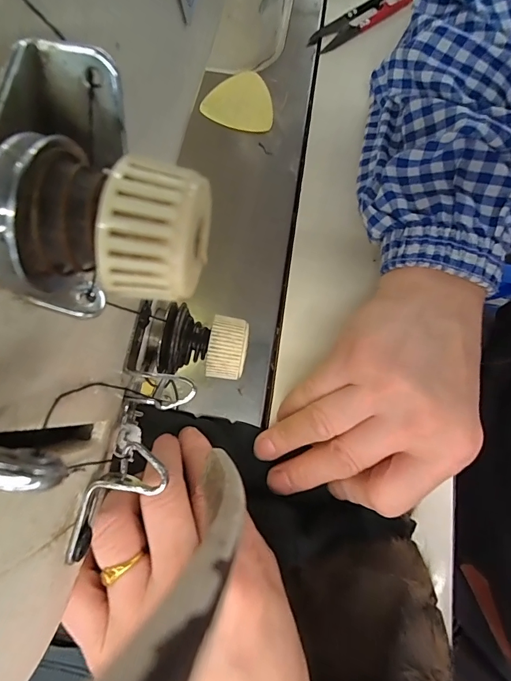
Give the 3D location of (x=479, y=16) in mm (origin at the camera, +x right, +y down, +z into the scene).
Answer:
(131, -189, 207)

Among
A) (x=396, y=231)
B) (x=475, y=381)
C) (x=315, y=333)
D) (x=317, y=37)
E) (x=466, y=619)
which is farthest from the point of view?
(x=466, y=619)

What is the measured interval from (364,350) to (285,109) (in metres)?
0.204

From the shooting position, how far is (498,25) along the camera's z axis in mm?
205

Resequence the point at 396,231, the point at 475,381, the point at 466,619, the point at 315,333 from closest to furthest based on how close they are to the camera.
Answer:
the point at 475,381 → the point at 396,231 → the point at 315,333 → the point at 466,619

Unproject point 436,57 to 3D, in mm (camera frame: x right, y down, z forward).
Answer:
(108, -168, 213)

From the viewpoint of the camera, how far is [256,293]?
268mm

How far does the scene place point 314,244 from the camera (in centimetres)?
26.6

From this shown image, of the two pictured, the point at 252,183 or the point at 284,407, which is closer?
the point at 284,407

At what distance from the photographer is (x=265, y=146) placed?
0.893 ft

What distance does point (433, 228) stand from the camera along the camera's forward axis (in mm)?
208

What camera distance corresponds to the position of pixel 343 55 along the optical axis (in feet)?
0.936

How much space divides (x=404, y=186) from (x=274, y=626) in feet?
0.729

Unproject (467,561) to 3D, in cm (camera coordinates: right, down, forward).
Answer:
(17.5, 17.9, 35.6)

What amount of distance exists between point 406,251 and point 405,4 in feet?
0.821

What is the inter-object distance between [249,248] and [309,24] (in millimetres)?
202

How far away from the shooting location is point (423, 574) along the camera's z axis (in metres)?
0.198

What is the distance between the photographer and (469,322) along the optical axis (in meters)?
0.208

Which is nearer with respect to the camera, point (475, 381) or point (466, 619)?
point (475, 381)

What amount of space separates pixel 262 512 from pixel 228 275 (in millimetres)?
148

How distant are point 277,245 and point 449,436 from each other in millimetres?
158

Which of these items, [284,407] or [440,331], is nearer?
[440,331]

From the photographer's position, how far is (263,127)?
271mm
